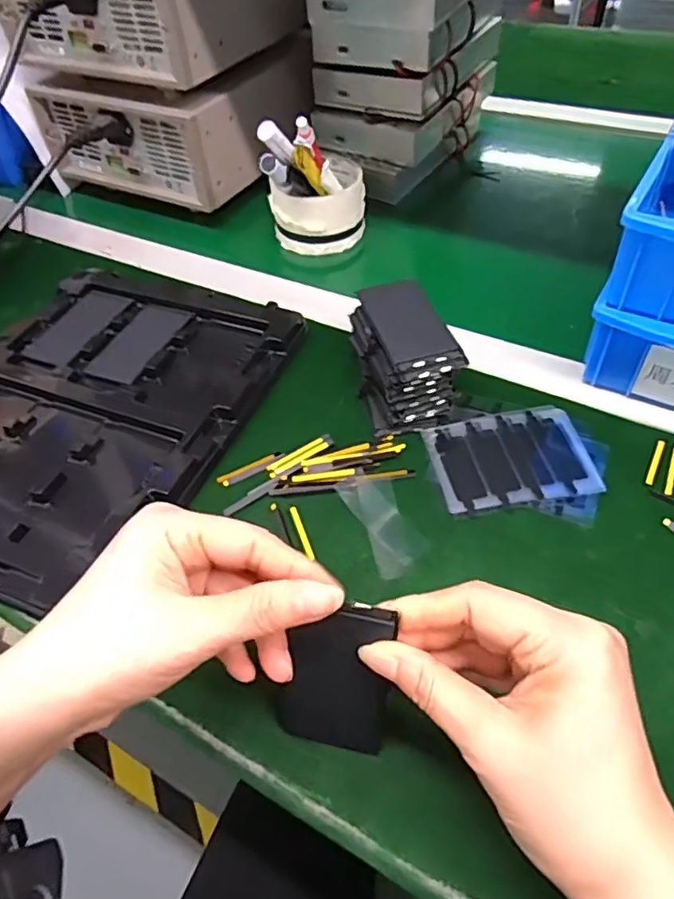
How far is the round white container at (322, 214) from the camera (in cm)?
55.8
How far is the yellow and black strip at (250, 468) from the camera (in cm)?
38.9
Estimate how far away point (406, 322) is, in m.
0.390
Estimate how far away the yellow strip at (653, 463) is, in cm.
37.1
